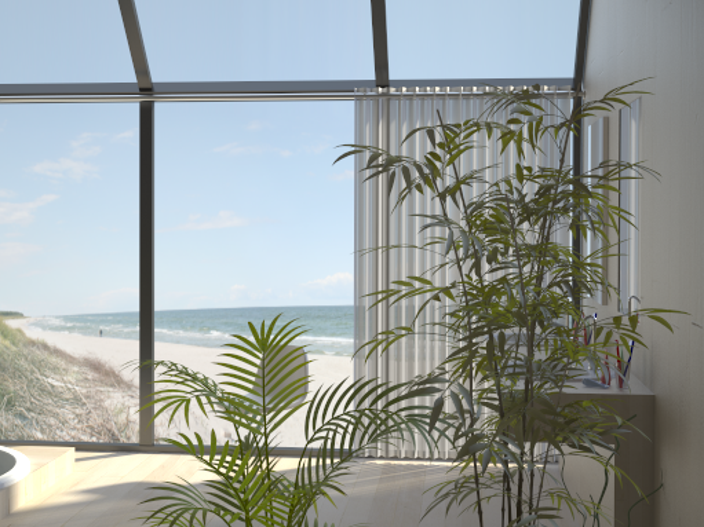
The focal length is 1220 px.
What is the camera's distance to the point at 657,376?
13.8 feet

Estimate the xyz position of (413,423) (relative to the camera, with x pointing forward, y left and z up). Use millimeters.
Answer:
(3190, -160, -415)

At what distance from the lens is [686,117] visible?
3.67m

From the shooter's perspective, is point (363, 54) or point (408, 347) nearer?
point (408, 347)

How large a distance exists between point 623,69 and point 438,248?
1.98 metres

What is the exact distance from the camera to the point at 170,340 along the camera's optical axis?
17227 millimetres

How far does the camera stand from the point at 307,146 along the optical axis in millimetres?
17253

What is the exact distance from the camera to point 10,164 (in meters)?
16.5

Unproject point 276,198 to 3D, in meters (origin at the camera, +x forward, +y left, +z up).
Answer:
(17.29, 1.08, 0.92)

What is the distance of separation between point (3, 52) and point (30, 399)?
15.6 feet

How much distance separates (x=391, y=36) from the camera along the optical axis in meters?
17.1

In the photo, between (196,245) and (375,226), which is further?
(196,245)

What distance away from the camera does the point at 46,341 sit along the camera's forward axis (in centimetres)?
1674

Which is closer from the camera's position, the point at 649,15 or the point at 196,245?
the point at 649,15

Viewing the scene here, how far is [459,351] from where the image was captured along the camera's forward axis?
294 cm

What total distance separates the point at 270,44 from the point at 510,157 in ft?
36.0

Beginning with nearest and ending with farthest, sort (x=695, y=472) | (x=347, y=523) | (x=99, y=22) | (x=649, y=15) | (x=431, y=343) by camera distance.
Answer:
(x=695, y=472) < (x=649, y=15) < (x=347, y=523) < (x=431, y=343) < (x=99, y=22)

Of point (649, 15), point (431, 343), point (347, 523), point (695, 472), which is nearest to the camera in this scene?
point (695, 472)

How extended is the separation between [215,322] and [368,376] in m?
10.6

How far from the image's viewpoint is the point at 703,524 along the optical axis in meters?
3.42

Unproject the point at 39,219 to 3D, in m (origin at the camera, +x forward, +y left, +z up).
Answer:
(16.63, 4.31, 0.61)

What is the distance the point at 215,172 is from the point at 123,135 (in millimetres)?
1392

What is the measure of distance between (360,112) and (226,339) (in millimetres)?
10837
